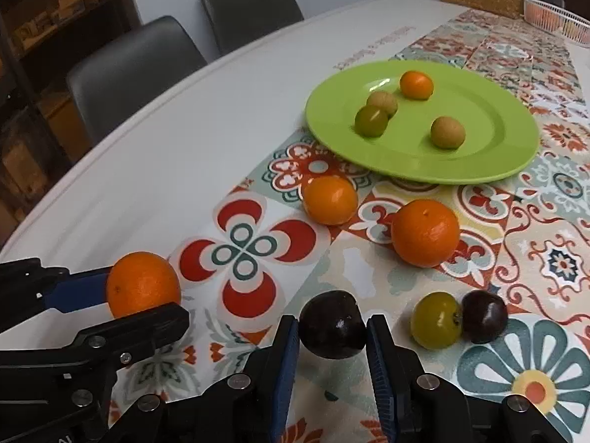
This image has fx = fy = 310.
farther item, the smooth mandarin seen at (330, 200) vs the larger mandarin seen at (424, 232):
The smooth mandarin.
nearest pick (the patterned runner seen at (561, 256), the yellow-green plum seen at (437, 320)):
The yellow-green plum.
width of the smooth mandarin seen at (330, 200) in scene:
4 centimeters.
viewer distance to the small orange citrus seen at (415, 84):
27 centimeters.
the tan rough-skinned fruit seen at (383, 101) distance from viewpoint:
25 centimeters.
